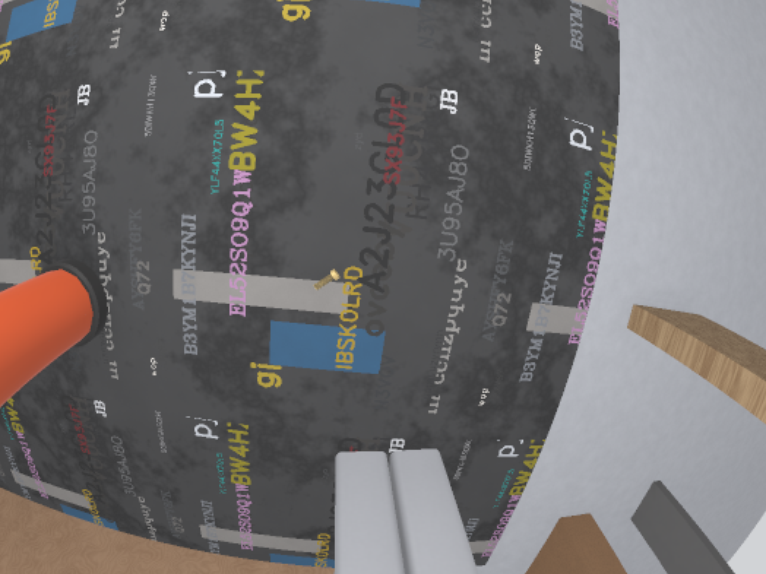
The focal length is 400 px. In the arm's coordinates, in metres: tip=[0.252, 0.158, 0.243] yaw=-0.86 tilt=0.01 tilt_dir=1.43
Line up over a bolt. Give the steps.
Bolt: pixel (328, 279)
Where the gripper would land: (353, 255)
Error right in the picture ≈ -0.021 m
Error up in the picture ≈ -0.019 m
Picture right, in the arm's axes = (cos(yaw), sin(yaw)) = (cos(-0.86), sin(-0.86)) = (0.652, -0.758)
Picture up, in the arm's axes = (-sin(yaw), cos(yaw)) = (0.758, 0.652)
Move = error right * picture right + error up * picture up = -0.021 * (0.652, -0.758) + (-0.019) * (0.758, 0.652) = (-0.028, 0.004) m
Target = tip + move = (0.252, 0.158) + (-0.028, 0.004) = (0.224, 0.162) m
Distance to move = sqrt((-0.028)^2 + 0.004^2) = 0.028 m
Lined up already (within 0.02 m)? 0.028 >= 0.02, so no
